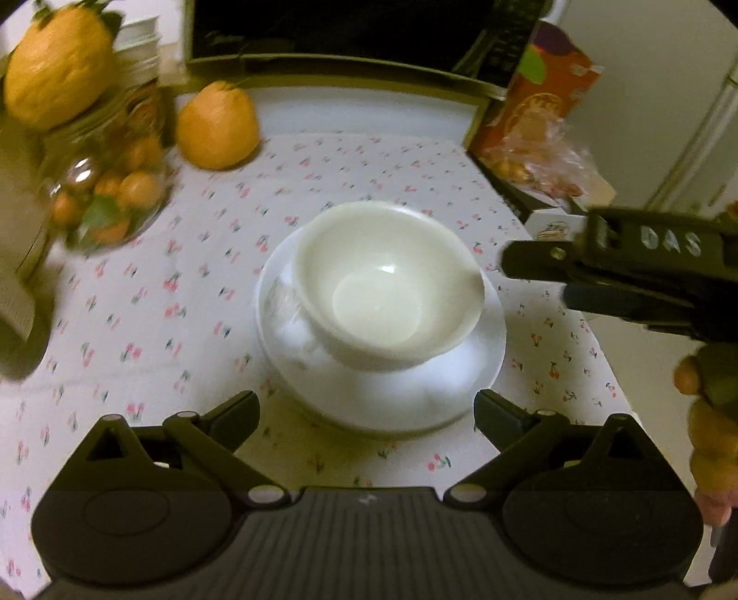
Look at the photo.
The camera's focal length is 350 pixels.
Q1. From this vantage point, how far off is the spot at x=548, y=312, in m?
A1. 0.325 meters

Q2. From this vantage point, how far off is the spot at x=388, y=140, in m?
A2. 0.450 meters

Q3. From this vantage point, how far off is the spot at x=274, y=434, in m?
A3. 0.205 meters

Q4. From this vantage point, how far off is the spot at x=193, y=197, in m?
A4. 0.297 meters

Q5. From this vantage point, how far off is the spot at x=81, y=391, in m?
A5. 0.178 meters

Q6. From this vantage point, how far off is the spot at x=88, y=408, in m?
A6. 0.175 meters

